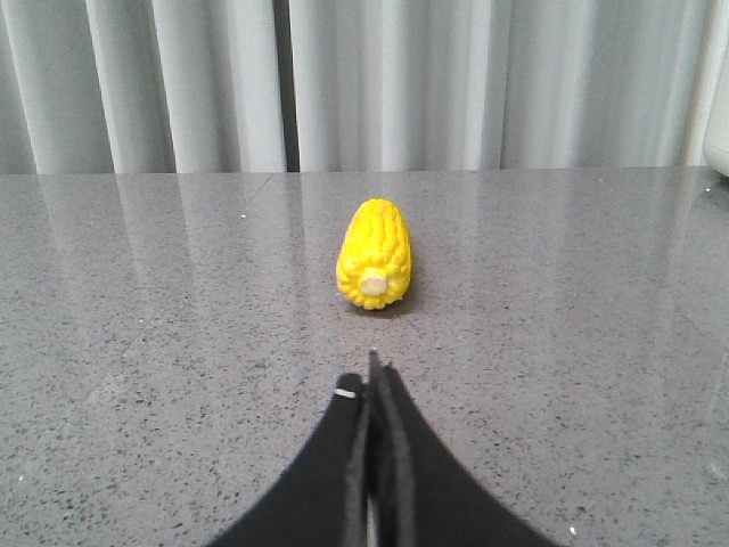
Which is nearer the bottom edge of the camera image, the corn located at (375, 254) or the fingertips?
the fingertips

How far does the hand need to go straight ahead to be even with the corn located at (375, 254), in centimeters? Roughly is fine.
24 cm

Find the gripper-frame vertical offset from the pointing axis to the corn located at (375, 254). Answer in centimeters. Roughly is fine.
down: 5 cm

